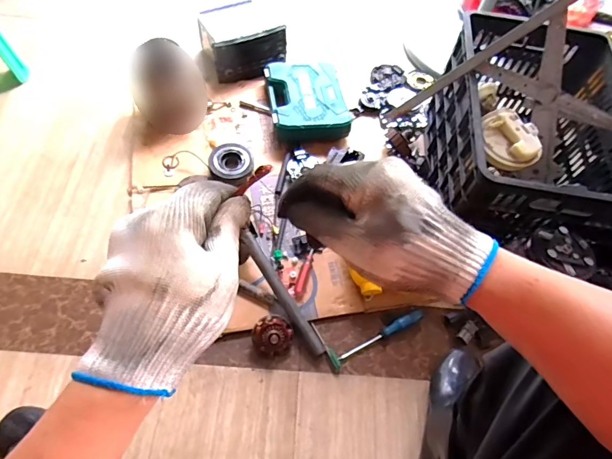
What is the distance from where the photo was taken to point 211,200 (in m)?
0.258

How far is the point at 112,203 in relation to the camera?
0.933 m

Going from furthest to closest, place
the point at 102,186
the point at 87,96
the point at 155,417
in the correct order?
the point at 87,96, the point at 102,186, the point at 155,417

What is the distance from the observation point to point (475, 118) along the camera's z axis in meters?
0.771

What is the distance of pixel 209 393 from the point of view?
0.750 meters

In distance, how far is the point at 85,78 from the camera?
113.8cm

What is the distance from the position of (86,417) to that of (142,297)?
0.064m

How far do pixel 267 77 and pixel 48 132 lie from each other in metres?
0.576

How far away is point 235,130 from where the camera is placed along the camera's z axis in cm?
106.8

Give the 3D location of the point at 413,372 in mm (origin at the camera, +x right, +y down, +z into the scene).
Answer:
(214, 286, 824)

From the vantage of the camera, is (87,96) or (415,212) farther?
(87,96)

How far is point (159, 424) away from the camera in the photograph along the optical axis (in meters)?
0.710

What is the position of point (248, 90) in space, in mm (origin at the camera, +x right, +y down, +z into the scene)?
(-158, -382, 1133)

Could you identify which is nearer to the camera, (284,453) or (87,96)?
(284,453)

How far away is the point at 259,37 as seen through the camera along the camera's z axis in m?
1.103

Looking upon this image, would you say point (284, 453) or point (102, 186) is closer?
point (284, 453)

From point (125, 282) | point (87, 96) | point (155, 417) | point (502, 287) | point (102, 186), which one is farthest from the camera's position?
point (87, 96)

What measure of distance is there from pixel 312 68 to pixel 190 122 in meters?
0.358

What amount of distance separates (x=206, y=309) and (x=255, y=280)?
24.35 inches

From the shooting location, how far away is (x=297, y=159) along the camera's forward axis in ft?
3.293

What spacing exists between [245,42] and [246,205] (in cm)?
93.8

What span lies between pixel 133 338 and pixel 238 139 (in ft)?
2.912

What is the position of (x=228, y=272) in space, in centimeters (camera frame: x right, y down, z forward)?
(-4.7, 2.6, 24.9)
